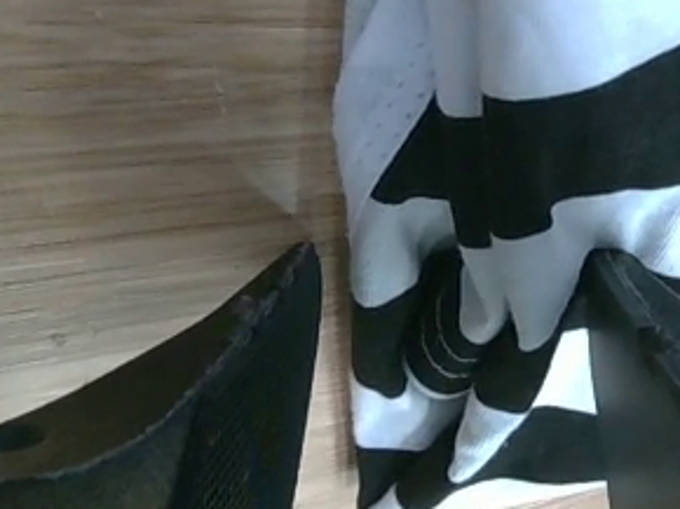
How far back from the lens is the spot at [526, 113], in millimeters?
125 millimeters
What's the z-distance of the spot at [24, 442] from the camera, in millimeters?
77 millimeters
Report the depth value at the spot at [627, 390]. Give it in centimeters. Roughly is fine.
11 centimeters
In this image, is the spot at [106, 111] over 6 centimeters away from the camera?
Yep
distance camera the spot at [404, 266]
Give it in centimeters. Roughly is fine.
15 centimeters
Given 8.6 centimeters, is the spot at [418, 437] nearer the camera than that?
Nope
